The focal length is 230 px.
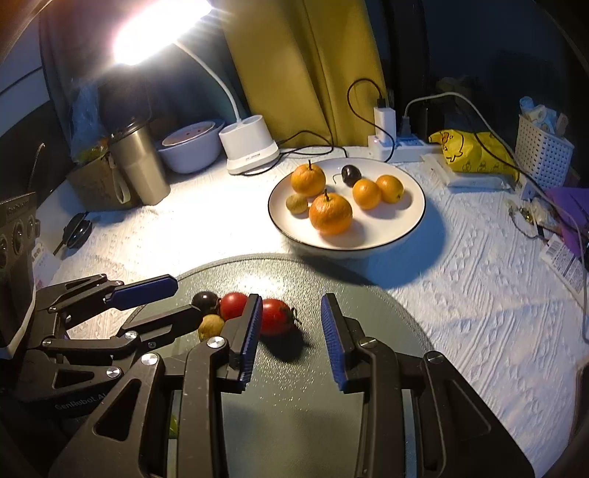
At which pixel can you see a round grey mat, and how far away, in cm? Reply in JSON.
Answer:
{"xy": [368, 294], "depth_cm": 18.0}

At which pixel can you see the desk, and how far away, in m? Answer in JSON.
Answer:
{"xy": [478, 294], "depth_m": 0.150}

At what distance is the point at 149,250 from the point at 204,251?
0.325 ft

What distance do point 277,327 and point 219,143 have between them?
391mm

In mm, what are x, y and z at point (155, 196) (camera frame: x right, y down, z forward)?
(-255, -82, 364)

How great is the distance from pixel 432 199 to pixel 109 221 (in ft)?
1.92

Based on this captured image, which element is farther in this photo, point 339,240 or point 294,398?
point 339,240

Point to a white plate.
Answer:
(412,220)

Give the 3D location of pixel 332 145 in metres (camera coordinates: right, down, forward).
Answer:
(0.079, -0.184, 0.409)

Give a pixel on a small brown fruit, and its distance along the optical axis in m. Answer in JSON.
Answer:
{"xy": [296, 203], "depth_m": 0.255}

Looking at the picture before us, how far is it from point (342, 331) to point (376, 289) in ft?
0.35

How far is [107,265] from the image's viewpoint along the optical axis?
273mm

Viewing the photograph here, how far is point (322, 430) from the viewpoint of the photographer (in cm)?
10.9

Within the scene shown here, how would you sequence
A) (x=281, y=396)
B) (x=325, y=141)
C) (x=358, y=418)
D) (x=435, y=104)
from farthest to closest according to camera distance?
(x=325, y=141)
(x=435, y=104)
(x=281, y=396)
(x=358, y=418)

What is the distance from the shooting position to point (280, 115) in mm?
392

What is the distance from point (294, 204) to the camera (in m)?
0.26

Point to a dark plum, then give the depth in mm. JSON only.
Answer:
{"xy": [350, 174], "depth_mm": 280}

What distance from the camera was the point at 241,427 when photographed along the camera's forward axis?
0.383 feet

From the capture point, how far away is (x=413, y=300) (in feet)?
0.55

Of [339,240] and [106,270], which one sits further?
[106,270]

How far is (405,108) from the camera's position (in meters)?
0.30

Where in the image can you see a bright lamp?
(161,33)

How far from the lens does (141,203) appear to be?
0.37 m
